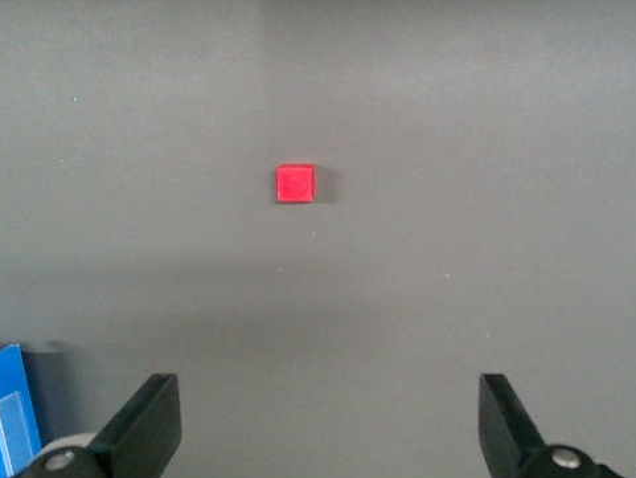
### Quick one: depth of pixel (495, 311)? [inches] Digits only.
22.9

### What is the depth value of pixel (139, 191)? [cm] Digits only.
59.1

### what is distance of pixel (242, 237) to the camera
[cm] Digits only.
59.1

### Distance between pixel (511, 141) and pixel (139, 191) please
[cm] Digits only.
41.8

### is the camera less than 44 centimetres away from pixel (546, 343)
no

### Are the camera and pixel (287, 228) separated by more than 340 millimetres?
yes

